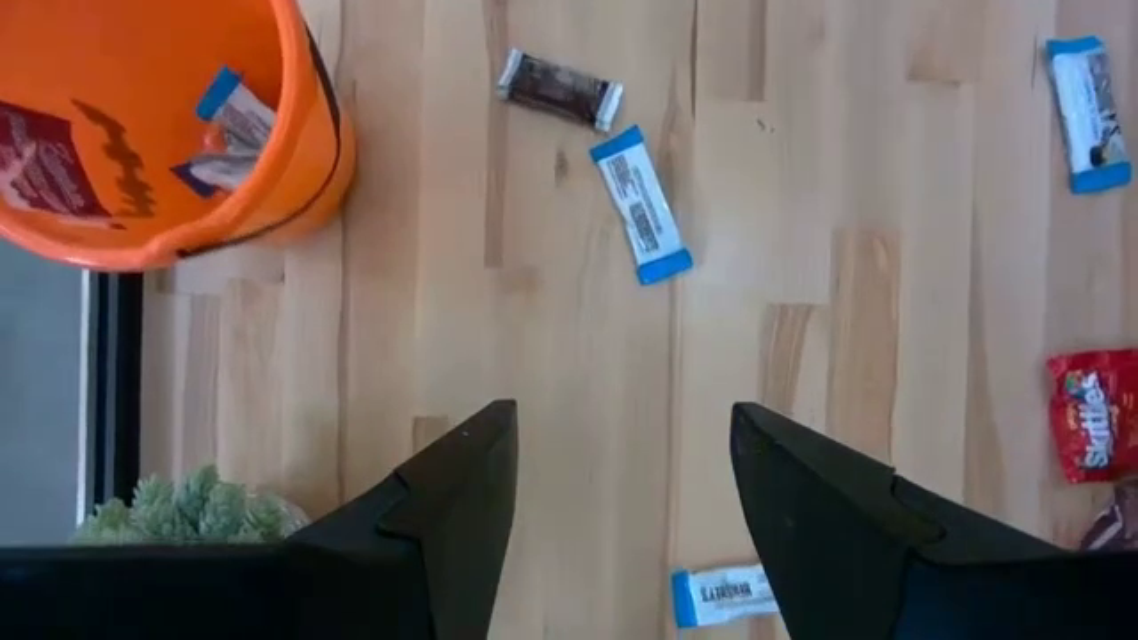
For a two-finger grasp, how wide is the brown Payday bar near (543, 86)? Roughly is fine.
A grasp on the brown Payday bar near (543, 86) requires a jaw opening of about 0.03 metres.
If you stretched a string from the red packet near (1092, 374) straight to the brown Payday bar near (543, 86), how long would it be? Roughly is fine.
The segment joining the red packet near (1092, 374) and the brown Payday bar near (543, 86) has a length of 0.38 metres.
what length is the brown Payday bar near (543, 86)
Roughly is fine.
At full length, the brown Payday bar near (543, 86) measures close to 0.08 metres.
